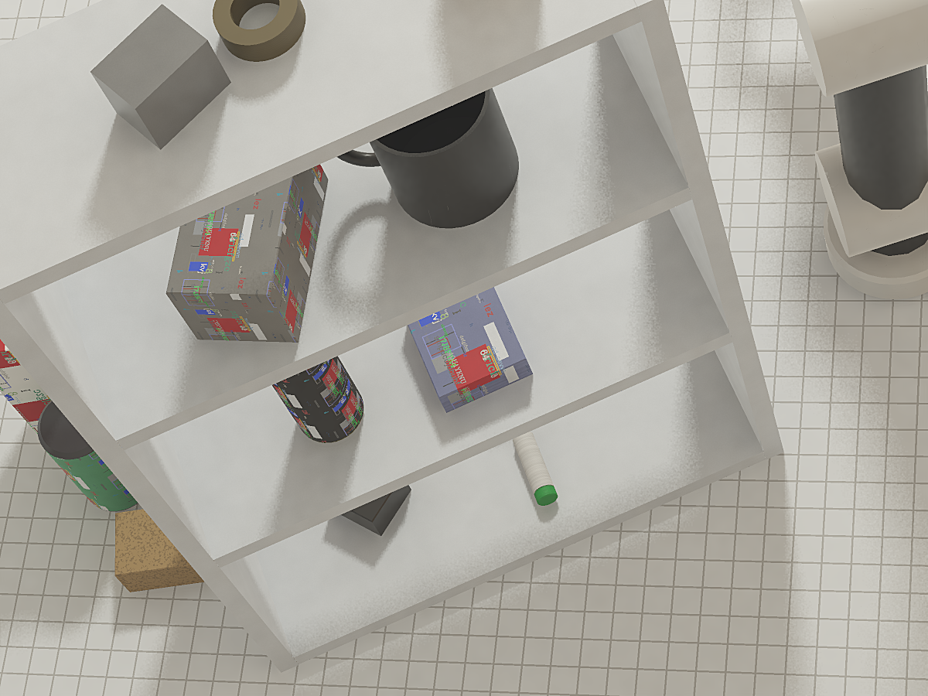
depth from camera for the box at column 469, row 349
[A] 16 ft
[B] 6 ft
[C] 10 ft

[B] 6 ft

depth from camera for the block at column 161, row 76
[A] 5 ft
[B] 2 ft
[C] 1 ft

[A] 5 ft

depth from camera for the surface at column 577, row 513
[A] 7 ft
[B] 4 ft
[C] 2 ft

[A] 7 ft

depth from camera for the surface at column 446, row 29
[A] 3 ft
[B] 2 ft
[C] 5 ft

[C] 5 ft

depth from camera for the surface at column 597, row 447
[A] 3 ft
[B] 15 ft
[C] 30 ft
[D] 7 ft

[D] 7 ft

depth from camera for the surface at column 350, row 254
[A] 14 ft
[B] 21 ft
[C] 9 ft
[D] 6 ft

[D] 6 ft

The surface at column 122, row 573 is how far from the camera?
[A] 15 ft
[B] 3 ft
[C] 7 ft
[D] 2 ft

[C] 7 ft

